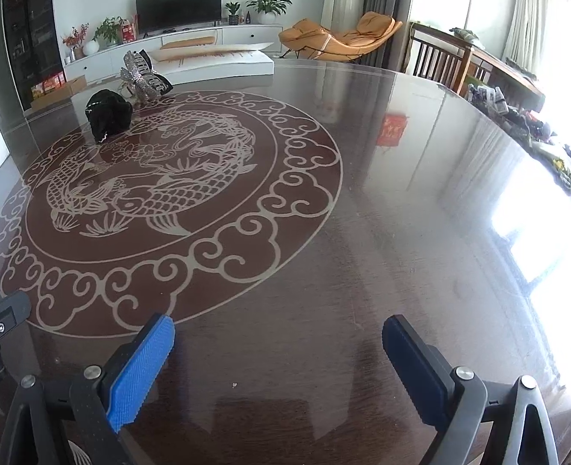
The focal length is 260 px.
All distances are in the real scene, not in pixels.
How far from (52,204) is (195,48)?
0.37 m

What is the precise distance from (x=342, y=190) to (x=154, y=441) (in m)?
0.20

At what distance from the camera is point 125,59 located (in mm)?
259

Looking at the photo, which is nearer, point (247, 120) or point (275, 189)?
point (275, 189)

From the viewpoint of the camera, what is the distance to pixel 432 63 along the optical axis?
5.261ft

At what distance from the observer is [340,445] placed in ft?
0.29

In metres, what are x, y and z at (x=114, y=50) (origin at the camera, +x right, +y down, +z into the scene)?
(-1.761, -1.941, 1.816)

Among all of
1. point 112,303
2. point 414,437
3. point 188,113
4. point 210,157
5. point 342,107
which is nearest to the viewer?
point 414,437

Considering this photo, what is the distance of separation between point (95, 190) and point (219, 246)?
0.13 m

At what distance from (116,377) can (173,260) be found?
91mm

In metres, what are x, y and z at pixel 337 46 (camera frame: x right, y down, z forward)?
(0.397, -1.378, 1.575)

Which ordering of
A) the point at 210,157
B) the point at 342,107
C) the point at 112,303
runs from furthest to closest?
the point at 342,107
the point at 210,157
the point at 112,303

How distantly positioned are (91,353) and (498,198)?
38.0 cm

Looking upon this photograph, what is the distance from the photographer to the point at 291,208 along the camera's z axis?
0.591 feet

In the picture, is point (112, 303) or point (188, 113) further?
point (188, 113)

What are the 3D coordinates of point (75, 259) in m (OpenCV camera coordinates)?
(-0.143, 0.017, 0.137)

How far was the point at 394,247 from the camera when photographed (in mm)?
165

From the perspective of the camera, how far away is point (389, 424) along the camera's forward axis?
94 mm

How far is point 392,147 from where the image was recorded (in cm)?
25.5

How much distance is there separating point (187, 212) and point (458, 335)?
19.3cm

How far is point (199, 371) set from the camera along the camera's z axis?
0.11m

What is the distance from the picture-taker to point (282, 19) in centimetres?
213.6

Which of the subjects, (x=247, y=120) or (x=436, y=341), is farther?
(x=247, y=120)
